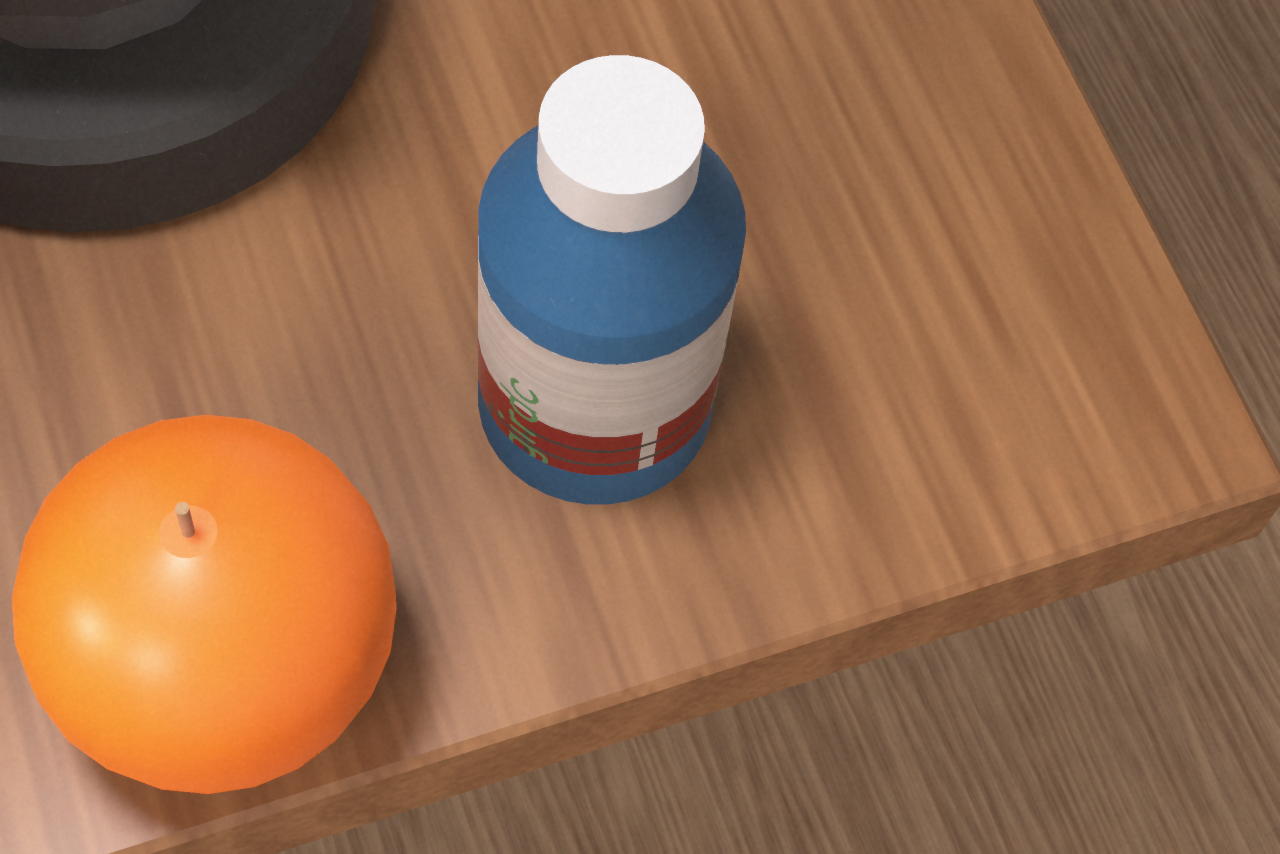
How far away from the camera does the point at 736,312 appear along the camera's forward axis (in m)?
0.54

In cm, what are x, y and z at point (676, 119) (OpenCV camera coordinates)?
(0.7, -5.6, 43.2)

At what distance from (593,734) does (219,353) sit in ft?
0.39

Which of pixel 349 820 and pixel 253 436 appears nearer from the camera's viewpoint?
pixel 253 436

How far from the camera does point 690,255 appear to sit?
446mm

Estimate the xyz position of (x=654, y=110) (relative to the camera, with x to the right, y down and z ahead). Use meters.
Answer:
(0.003, -0.057, 0.432)

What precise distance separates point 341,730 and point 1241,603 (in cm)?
105.0

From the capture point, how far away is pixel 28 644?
443 millimetres

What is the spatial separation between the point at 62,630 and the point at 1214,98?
1275mm

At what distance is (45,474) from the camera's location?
0.51 meters

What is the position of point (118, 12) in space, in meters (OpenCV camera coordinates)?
(-0.111, -0.089, 0.510)

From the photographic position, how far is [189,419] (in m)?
0.46

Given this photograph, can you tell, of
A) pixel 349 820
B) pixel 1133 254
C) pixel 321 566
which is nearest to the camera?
pixel 321 566

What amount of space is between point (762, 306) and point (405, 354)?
0.266 ft

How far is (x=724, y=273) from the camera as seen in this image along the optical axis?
454mm

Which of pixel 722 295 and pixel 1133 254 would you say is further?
pixel 1133 254

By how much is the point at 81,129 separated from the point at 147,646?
134 mm

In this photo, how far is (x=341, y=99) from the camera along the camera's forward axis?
21.75 inches

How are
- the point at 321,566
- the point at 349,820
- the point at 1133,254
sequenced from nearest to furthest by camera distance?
the point at 321,566 < the point at 349,820 < the point at 1133,254

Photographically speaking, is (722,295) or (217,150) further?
(217,150)

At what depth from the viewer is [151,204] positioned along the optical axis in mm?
529

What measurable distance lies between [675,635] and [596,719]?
0.079 feet

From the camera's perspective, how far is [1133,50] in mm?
1599
